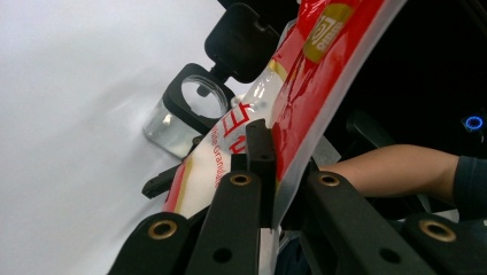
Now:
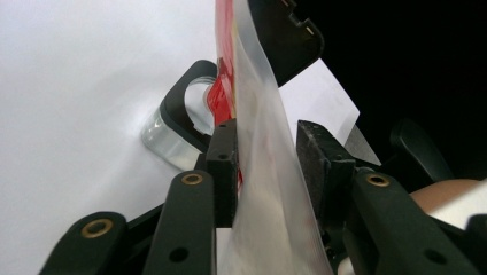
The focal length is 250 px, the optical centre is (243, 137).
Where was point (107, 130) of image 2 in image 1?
[114, 126]
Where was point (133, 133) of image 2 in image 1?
[136, 129]
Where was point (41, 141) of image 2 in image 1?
[62, 135]
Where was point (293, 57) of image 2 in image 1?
[261, 55]
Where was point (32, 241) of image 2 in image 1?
[63, 214]
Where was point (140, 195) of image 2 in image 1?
[147, 178]
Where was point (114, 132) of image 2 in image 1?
[120, 128]
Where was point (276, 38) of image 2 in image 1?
[247, 42]
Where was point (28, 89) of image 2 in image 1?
[48, 95]
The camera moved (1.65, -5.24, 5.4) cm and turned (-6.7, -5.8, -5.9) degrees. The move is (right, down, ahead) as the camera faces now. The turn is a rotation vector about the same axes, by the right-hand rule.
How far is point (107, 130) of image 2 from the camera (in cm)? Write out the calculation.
In image 1: (114, 126)
Lens distortion: small
Corrected for the turn = (114, 126) rotated by (6.7, 5.8, 5.9) degrees = (146, 86)
Parallax in y = 86 - 130 = -44 px
Pixels from centre = 86 - 137 = -51 px
Depth = (focal length * move down - pixels from centre * move ahead) / parallax = (250 * (-5.24) - (-51) * 5.4) / (-44) = (-1310 - (-275.4)) / (-44) = -1034.6 / (-44) = 23.5 cm
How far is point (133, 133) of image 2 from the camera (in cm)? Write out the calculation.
In image 1: (136, 129)
Lens distortion: small
Corrected for the turn = (136, 129) rotated by (6.7, 5.8, 5.9) degrees = (166, 91)
Parallax in y = 91 - 133 = -42 px
Pixels from centre = 91 - 137 = -46 px
Depth = (focal length * move down - pixels from centre * move ahead) / parallax = (250 * (-5.24) - (-46) * 5.4) / (-42) = (-1310 - (-248.4)) / (-42) = -1061.6 / (-42) = 25.3 cm
